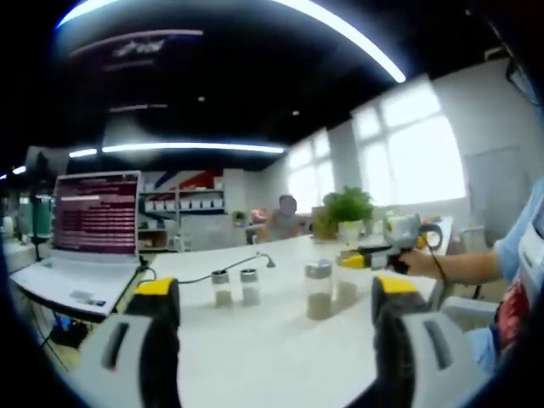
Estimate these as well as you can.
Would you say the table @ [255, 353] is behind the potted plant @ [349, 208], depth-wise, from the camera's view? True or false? False.
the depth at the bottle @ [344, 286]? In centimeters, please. About 35.2 centimeters.
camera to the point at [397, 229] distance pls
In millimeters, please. About 313 millimeters.
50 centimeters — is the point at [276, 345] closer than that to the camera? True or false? True.
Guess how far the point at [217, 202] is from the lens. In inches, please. About 202.8 inches.
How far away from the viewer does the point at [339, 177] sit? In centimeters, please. About 319.7 centimeters.
